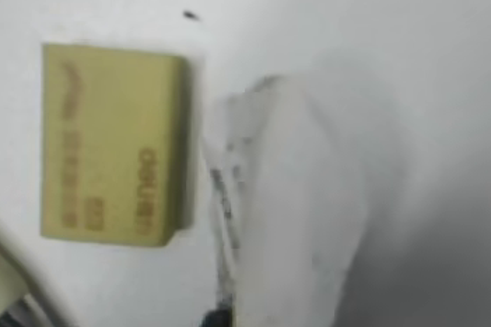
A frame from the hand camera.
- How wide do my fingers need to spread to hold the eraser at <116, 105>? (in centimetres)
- 2.3 cm
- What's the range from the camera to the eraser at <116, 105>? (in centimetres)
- 10.5 cm
